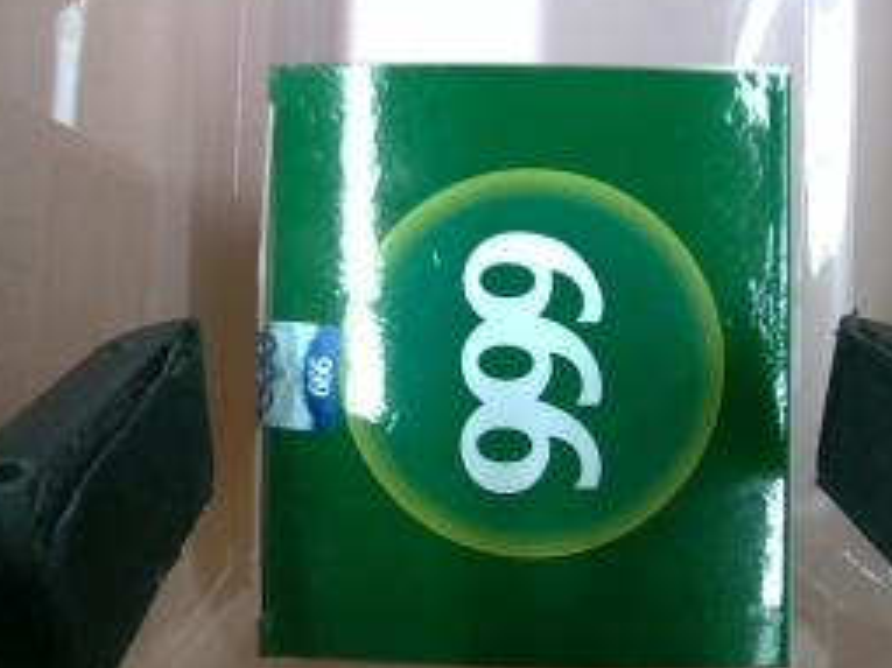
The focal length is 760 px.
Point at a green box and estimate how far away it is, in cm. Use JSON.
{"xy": [526, 351], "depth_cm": 10.7}
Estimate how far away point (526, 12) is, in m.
0.189
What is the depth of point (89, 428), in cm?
7.2
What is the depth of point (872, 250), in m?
0.185
